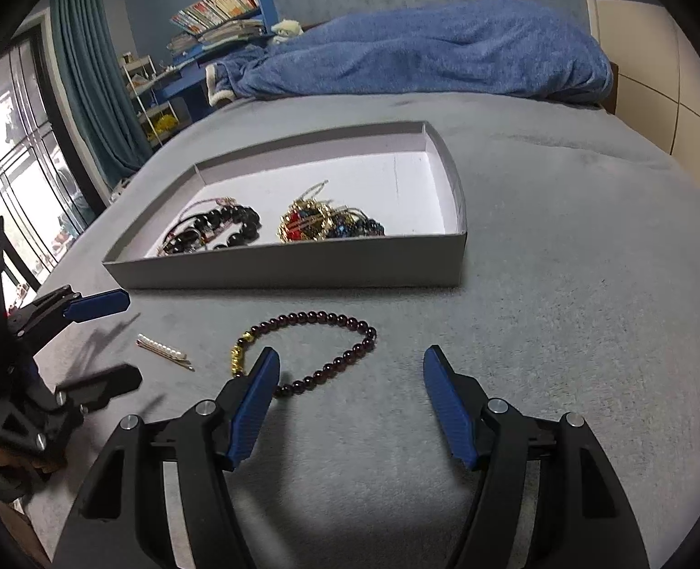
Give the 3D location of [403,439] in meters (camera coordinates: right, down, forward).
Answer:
(0.022, 0.062, 0.098)

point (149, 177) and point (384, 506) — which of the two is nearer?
point (384, 506)

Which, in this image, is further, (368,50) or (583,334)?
(368,50)

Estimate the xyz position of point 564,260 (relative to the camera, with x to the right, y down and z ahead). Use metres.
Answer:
(0.140, -0.015, 0.142)

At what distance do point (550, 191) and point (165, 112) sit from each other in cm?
244.1

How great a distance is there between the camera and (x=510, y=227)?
0.568 feet

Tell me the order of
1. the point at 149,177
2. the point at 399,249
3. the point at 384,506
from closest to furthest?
the point at 384,506 < the point at 399,249 < the point at 149,177

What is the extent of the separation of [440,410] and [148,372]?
6.70 inches

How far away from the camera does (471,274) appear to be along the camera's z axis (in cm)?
15.1

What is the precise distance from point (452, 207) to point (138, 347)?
238 mm

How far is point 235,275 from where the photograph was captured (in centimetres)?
16.2

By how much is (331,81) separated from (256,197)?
0.722m

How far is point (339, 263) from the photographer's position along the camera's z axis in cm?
14.4

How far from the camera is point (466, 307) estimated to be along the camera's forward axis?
0.447 ft

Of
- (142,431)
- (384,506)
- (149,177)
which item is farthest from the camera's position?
(149,177)

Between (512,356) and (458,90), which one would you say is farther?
(458,90)

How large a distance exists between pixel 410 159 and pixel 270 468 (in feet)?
0.900

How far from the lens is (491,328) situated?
0.125 m

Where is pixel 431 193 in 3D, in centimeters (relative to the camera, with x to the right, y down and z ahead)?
(6.5, -7.2, 20.9)

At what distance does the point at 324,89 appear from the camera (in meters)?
0.735

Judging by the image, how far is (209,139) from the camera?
1.815 ft

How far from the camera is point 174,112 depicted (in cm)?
157.6

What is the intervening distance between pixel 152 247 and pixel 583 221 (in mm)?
408
